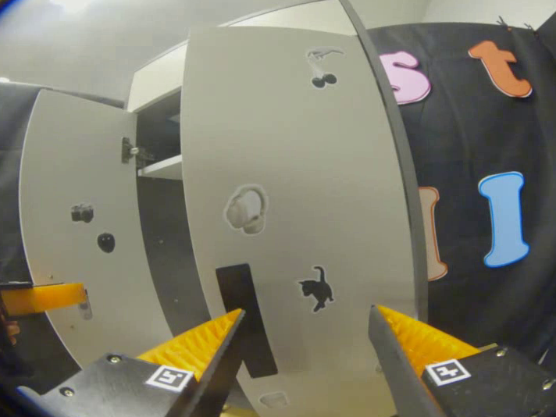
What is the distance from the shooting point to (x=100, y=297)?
0.341m

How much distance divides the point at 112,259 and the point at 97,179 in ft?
0.553

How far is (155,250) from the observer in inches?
20.03

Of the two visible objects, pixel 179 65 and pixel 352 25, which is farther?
pixel 179 65

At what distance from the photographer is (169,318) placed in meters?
0.483

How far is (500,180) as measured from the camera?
0.531 metres

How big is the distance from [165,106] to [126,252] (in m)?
0.365

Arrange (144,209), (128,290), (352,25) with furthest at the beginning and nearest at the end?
(144,209) → (128,290) → (352,25)

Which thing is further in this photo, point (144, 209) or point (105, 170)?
point (144, 209)

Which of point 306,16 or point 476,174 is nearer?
point 306,16

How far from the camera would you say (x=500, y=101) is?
0.501 metres

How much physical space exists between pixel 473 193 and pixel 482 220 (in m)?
0.099

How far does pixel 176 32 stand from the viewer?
73.3 centimetres

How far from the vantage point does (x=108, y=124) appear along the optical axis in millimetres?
415

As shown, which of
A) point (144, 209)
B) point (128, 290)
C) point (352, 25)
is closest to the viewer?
point (352, 25)

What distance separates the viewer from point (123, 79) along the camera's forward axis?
73.6 centimetres

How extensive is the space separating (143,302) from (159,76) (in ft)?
1.784

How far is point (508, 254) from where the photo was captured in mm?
524

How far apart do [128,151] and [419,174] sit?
0.762 m

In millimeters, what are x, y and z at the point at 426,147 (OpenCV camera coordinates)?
(436, -206, 636)

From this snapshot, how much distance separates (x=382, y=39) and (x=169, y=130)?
0.811 metres

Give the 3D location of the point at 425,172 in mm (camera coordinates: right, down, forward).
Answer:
(427, -120, 642)

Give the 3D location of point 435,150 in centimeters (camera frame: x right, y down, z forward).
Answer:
(45.9, -19.8, 62.3)
